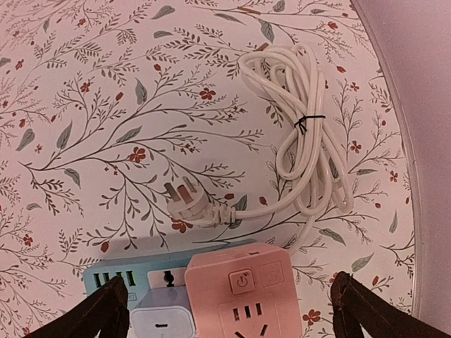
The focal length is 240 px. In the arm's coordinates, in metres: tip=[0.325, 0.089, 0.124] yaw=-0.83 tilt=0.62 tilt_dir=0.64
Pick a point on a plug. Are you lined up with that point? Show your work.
Plug: pixel (185, 200)
Going straight down, the gripper lands at: (225, 276)
Gap right in the image: about -0.027 m
Gap up in the image: about 0.045 m
Image right, in the arm's axes = (cos(yaw), sin(yaw)) = (cos(-0.83), sin(-0.83)) = (0.675, -0.738)
Image up, in the arm's axes = (-sin(yaw), cos(yaw)) = (0.738, 0.675)
Move = gap right * image right + gap up * image up = -0.027 * (0.675, -0.738) + 0.045 * (0.738, 0.675) = (0.015, 0.050) m
Goal = tip + move = (0.325, 0.089) + (0.015, 0.050) = (0.340, 0.139) m
Length of the move = sqrt(0.015^2 + 0.050^2) = 0.052 m
Lined up (within 0.02 m)? 0.052 >= 0.02, so no
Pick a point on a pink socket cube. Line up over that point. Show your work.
Pink socket cube: pixel (239, 293)
Going straight down, the gripper lands at: (225, 276)
Gap right in the image: about 0.006 m
Gap up in the image: about -0.010 m
Image right, in the arm's axes = (cos(yaw), sin(yaw)) = (cos(-0.83), sin(-0.83)) = (0.675, -0.738)
Image up, in the arm's axes = (-sin(yaw), cos(yaw)) = (0.738, 0.675)
Move = gap right * image right + gap up * image up = 0.006 * (0.675, -0.738) + (-0.010) * (0.738, 0.675) = (-0.003, -0.011) m
Goal = tip + move = (0.325, 0.089) + (-0.003, -0.011) = (0.322, 0.078) m
Length of the move = sqrt((-0.003)^2 + (-0.011)^2) = 0.011 m
Lined up before the move (within 0.02 m)? 0.011 < 0.02, so yes
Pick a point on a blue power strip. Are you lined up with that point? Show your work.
Blue power strip: pixel (144, 275)
Going straight down, the gripper lands at: (225, 276)
Gap right in the image: about -0.062 m
Gap up in the image: about -0.016 m
Image right, in the arm's axes = (cos(yaw), sin(yaw)) = (cos(-0.83), sin(-0.83)) = (0.675, -0.738)
Image up, in the arm's axes = (-sin(yaw), cos(yaw)) = (0.738, 0.675)
Move = gap right * image right + gap up * image up = -0.062 * (0.675, -0.738) + (-0.016) * (0.738, 0.675) = (-0.054, 0.035) m
Goal = tip + move = (0.325, 0.089) + (-0.054, 0.035) = (0.271, 0.124) m
Length of the move = sqrt((-0.054)^2 + 0.035^2) = 0.064 m
Lined up (within 0.02 m)? 0.064 >= 0.02, so no
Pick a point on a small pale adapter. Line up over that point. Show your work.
Small pale adapter: pixel (163, 317)
Going straight down, the gripper lands at: (225, 276)
Gap right in the image: about -0.040 m
Gap up in the image: about -0.033 m
Image right, in the arm's axes = (cos(yaw), sin(yaw)) = (cos(-0.83), sin(-0.83)) = (0.675, -0.738)
Image up, in the arm's axes = (-sin(yaw), cos(yaw)) = (0.738, 0.675)
Move = gap right * image right + gap up * image up = -0.040 * (0.675, -0.738) + (-0.033) * (0.738, 0.675) = (-0.051, 0.007) m
Goal = tip + move = (0.325, 0.089) + (-0.051, 0.007) = (0.274, 0.096) m
Length of the move = sqrt((-0.051)^2 + 0.007^2) = 0.051 m
Lined up before the move (within 0.02 m)? 0.051 >= 0.02, so no
